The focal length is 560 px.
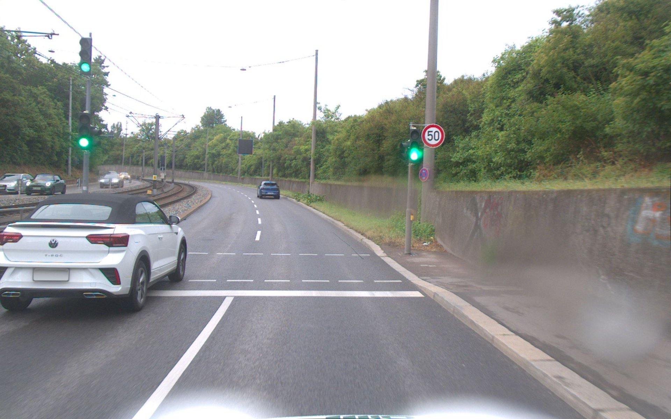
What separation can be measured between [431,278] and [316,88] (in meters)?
38.1

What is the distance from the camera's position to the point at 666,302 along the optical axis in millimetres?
6403

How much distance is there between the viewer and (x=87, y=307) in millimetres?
6192

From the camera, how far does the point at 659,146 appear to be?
992 cm

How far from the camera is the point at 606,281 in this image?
7.70 m

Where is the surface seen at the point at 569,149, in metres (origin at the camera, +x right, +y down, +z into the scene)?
(5.06, -1.19, 12.52)

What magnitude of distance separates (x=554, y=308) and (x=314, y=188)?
37717 millimetres

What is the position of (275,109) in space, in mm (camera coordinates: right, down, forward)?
(-8776, -12328, 75533)

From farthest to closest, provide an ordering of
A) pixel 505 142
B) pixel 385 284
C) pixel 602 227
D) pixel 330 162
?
pixel 330 162, pixel 505 142, pixel 385 284, pixel 602 227

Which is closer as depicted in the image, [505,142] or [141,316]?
[141,316]

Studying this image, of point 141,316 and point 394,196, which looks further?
point 394,196

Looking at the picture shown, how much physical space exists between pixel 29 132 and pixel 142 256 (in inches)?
2033

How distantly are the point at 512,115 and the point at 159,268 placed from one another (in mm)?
11425

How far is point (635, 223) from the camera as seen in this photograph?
7.18 m

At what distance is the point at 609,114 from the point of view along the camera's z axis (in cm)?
1131

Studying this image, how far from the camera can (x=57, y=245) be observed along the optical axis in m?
6.15

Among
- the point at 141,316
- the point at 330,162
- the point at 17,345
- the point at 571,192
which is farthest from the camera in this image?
the point at 330,162

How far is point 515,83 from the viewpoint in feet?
54.1

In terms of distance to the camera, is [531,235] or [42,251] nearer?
[42,251]

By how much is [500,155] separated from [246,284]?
8.20 metres

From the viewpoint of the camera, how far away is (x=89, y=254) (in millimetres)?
6242

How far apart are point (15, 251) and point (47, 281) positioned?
1.47 ft

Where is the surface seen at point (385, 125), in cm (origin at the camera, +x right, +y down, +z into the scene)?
(199, -341, 2496)
